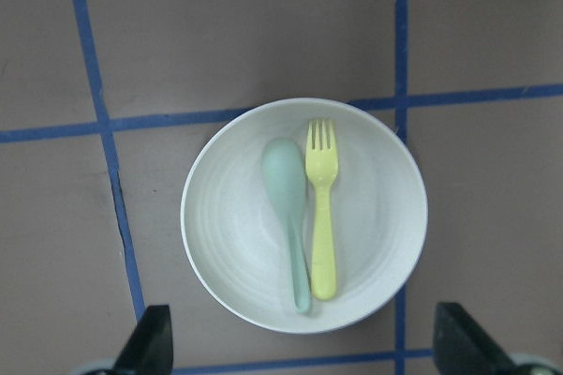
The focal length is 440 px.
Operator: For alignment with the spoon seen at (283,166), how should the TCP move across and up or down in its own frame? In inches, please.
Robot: Left 0.2 inches / up 1.3 inches
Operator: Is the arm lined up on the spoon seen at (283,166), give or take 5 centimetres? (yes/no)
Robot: Yes
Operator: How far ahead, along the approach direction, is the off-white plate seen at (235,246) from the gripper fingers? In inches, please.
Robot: 8.5 inches
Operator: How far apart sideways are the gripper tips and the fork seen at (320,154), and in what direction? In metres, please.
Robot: Right 0.024 metres
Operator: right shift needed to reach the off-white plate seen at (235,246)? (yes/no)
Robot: No
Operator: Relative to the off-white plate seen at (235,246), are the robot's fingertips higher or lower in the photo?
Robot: Lower
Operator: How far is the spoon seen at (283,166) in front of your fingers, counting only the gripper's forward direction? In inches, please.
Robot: 7.9 inches
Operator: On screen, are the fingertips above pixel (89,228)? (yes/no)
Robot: No
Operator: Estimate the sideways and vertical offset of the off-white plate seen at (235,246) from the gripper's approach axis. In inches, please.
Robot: Left 1.8 inches / down 1.5 inches
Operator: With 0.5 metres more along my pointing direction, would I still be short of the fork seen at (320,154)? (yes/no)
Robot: No
